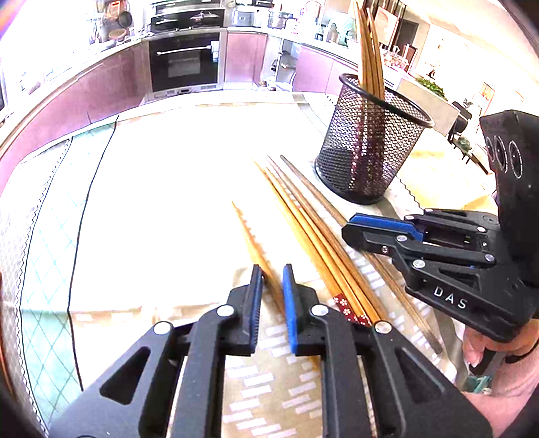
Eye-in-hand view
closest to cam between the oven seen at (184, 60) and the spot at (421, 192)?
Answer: the spot at (421, 192)
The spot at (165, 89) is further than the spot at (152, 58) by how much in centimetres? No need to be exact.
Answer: 37 cm
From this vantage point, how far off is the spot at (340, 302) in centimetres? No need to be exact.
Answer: 12 cm
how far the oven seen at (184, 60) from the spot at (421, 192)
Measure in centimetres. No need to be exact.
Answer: 233 cm
